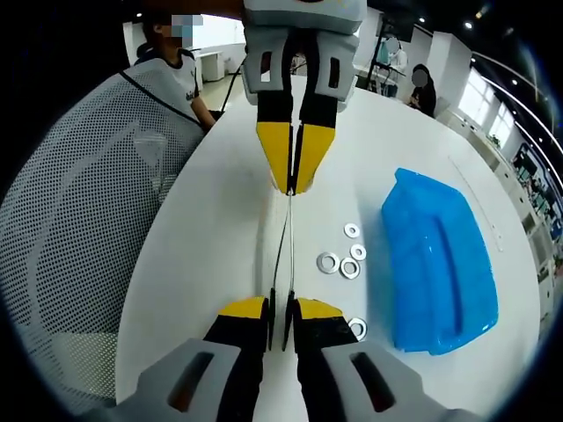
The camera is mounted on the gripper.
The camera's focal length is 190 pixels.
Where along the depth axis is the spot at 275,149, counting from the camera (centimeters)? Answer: The camera is 10.8 cm from the spot at 275,149.
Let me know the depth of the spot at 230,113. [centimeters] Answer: It's about 30.7 cm away.
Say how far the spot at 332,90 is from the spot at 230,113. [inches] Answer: Close to 10.8 in.
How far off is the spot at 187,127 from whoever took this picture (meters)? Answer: Around 0.225 m.
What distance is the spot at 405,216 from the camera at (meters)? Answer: Approximately 0.137 m.
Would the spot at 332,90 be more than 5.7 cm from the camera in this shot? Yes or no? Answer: Yes
